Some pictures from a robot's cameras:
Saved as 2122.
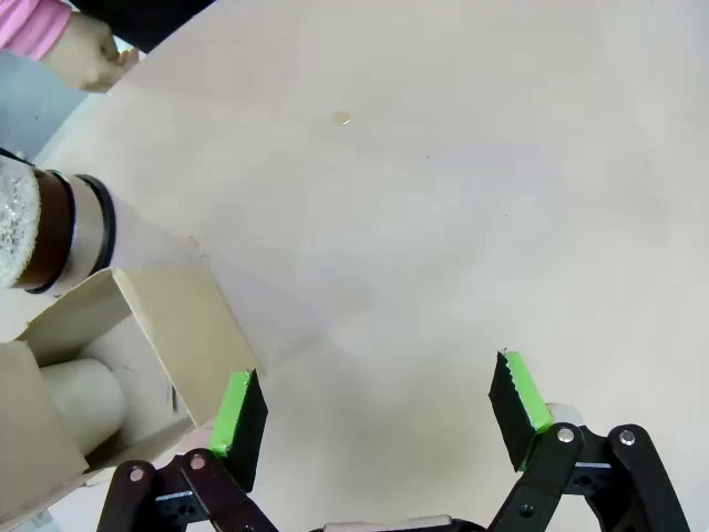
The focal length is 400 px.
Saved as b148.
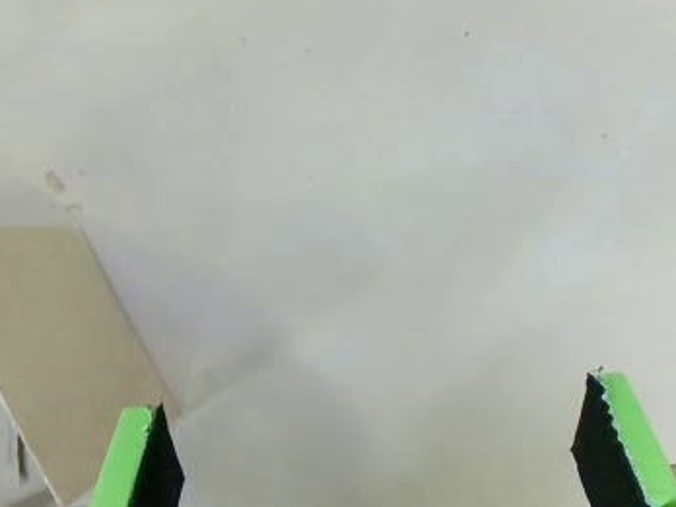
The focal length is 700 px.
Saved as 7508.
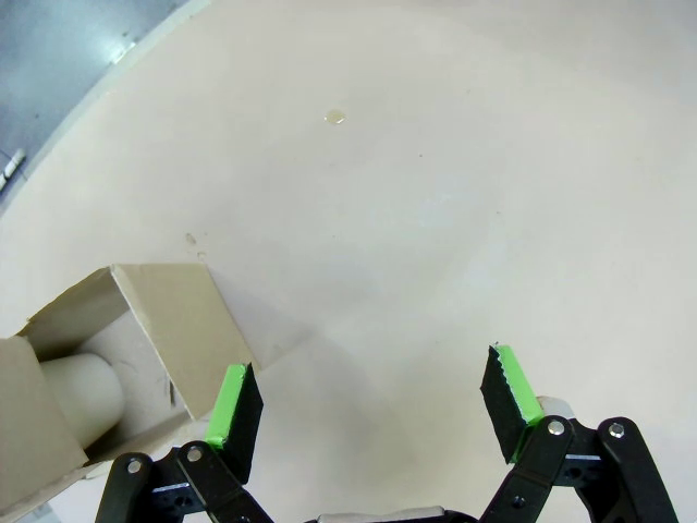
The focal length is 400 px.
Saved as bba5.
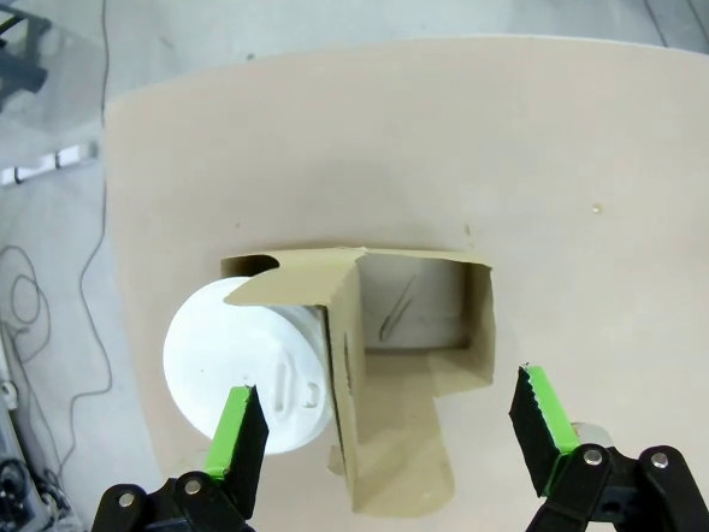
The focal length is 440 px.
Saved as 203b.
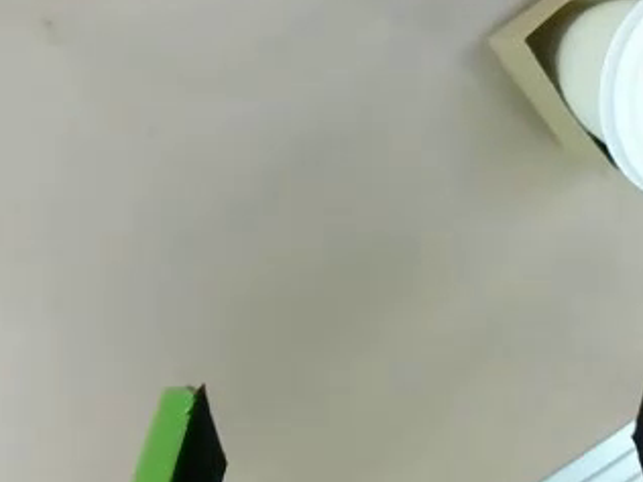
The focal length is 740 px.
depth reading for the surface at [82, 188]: 44.0 cm.
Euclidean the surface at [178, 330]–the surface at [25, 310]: 10.6 cm.
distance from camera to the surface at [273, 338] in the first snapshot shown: 24.7 cm.
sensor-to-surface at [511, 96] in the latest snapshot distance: 41.8 cm.
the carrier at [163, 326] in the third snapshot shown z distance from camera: 17.2 cm.
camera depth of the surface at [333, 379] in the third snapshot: 24.0 cm.
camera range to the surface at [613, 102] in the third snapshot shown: 22.0 cm.
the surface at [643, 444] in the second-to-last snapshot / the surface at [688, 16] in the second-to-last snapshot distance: 161.1 cm.
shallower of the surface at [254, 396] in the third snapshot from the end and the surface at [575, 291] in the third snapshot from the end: The surface at [254, 396] in the third snapshot from the end.
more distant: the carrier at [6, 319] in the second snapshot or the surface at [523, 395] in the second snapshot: The surface at [523, 395] in the second snapshot.
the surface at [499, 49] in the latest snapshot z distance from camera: 40.0 cm.
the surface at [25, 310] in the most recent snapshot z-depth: 46.3 cm.
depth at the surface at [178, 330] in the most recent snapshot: 46.2 cm.
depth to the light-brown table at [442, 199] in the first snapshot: 23.7 cm.
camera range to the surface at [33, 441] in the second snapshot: 15.9 cm.
